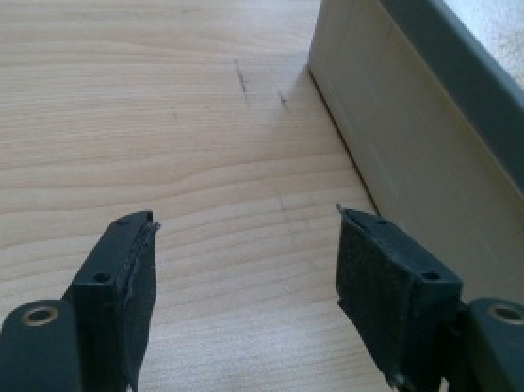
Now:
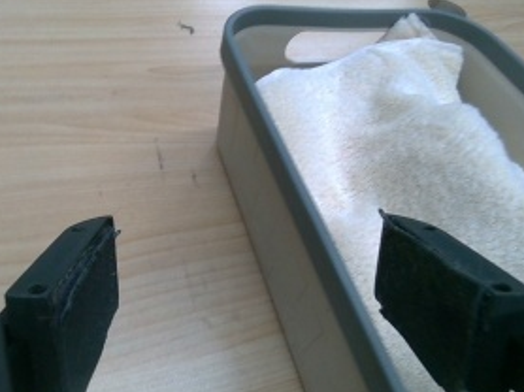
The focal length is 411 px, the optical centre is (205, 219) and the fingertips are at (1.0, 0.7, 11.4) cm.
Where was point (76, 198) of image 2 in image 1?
[147, 119]
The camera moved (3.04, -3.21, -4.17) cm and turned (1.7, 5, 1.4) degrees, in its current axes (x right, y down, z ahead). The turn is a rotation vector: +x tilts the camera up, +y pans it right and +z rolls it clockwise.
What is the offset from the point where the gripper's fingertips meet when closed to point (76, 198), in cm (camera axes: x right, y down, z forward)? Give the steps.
In image 1: (147, 119)
Lens distortion: small
Without the rotation = (147, 119) rotated by (-1.7, -5, -1.4) degrees = (108, 132)
Shift in y = 132 - 198 = -66 px
Pixels from centre = 132 - 219 = -87 px
Depth = (focal length * move down - pixels from centre * move ahead) / shift = (411 * (-3.21) - (-87) * (-4.17)) / (-66) = (-1319.31 - 362.79) / (-66) = -1682.1 / (-66) = 25.5 cm
Right of the camera = (x - centre x) * depth / focal length = (76 - 205) * 25.5 / 411 = -8.0 cm
Down from the camera = (y - centre y) * depth / focal length = (198 - 219) * 25.5 / 411 = -1.3 cm
From the fingertips = (right, down, depth) - fingertips = (-8.0, -1.3, 25.5) - (1.0, 0.7, 11.4) = (-9.0, -2.0, 14.1) cm
Between the fingers? no
